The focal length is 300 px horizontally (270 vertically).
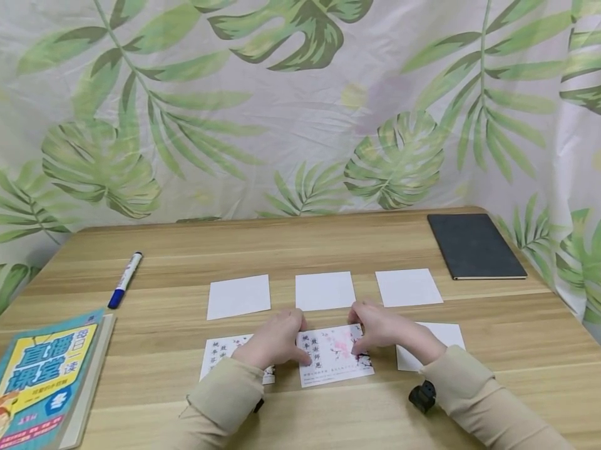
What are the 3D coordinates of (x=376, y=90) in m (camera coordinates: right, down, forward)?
(0.145, -0.287, 0.570)

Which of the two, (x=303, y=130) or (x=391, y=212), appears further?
(x=391, y=212)

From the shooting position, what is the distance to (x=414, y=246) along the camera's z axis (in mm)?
641

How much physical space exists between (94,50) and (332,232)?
21.50 inches

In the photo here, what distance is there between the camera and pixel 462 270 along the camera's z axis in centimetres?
57.5

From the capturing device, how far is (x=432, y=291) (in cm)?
54.9

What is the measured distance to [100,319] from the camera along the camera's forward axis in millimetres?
538

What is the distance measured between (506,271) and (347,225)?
351 mm

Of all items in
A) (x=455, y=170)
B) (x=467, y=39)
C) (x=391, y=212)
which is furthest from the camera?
(x=391, y=212)

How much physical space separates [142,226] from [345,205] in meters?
0.497

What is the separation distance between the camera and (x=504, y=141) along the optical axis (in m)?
0.608

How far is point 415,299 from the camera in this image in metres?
0.537

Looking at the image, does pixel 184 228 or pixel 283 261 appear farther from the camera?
pixel 184 228

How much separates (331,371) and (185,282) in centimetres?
33.9

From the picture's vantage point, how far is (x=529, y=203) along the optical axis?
0.603 m

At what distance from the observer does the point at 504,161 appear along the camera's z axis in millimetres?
634

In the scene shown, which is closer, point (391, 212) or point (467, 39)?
point (467, 39)

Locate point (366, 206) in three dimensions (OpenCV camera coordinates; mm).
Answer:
(165, -53, 747)

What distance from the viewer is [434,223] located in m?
0.702

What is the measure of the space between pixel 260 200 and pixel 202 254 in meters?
0.188

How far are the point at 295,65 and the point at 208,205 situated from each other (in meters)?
0.392

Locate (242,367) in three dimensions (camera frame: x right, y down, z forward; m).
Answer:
(-0.065, 0.183, 0.359)

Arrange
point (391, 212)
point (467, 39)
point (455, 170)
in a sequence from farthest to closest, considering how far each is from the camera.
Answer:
point (391, 212)
point (455, 170)
point (467, 39)
